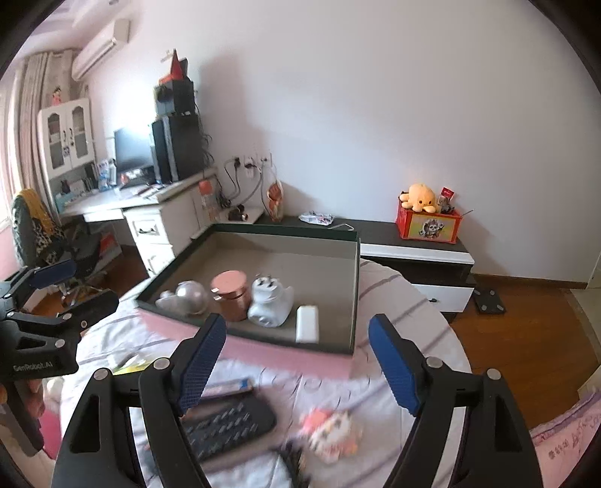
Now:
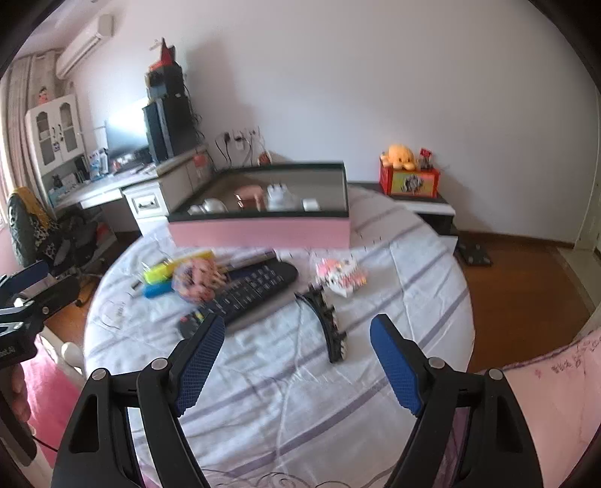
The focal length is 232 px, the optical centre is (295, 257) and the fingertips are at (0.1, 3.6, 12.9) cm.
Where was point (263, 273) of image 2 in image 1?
[234, 415]
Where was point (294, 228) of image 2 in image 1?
[281, 355]
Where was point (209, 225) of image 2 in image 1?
[180, 326]
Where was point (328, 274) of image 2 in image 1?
[312, 436]
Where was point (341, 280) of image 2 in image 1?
[325, 449]
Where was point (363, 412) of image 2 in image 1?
out of view
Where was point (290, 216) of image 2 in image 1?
[277, 344]
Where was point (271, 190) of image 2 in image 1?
[258, 288]
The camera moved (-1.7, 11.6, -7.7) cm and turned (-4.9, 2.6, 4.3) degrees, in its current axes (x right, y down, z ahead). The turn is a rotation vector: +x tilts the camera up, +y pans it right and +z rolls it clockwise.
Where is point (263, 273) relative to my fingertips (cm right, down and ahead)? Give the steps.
Match in image 1: (234, 415)
Lens distortion: too large to triangulate
Depth ≈ 26.3 cm
Right of the camera = (x − centre x) × depth / focal length = (263 − 295) × 26.3 / 232 = -3.6 cm
Down from the camera = (y − centre y) × depth / focal length = (273 − 257) × 26.3 / 232 = 1.8 cm
From the fingertips = (right, down, depth) − fingertips = (-3.6, 1.8, 26.3) − (0.1, 3.6, 12.9) = (-3.7, -1.8, 13.4) cm
Would closing now pinch that exact spot? no
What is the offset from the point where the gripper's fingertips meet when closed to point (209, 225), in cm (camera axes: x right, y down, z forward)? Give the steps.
Match in image 1: (180, 326)
Lens distortion: too large to triangulate
Depth ≈ 31.4 cm
Right of the camera ≈ -12.4 cm
Down from the camera ≈ -4.6 cm
From the fingertips = (right, down, depth) − fingertips = (-12.4, -4.6, 31.4) − (0.1, 3.6, 12.9) = (-12.5, -8.2, 18.5) cm
Would closing now pinch that exact spot? no
